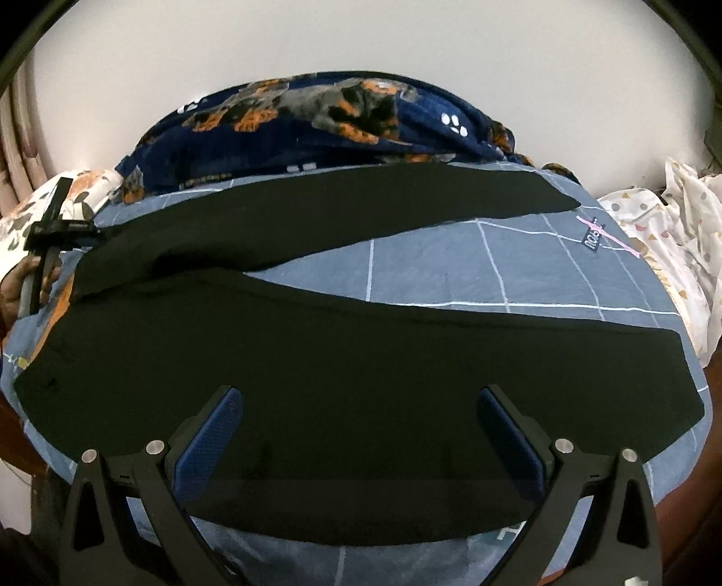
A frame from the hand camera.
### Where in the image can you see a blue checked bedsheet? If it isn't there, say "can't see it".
(451,271)

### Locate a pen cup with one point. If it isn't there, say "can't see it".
can't see it

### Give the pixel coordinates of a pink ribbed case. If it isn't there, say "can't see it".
can't see it

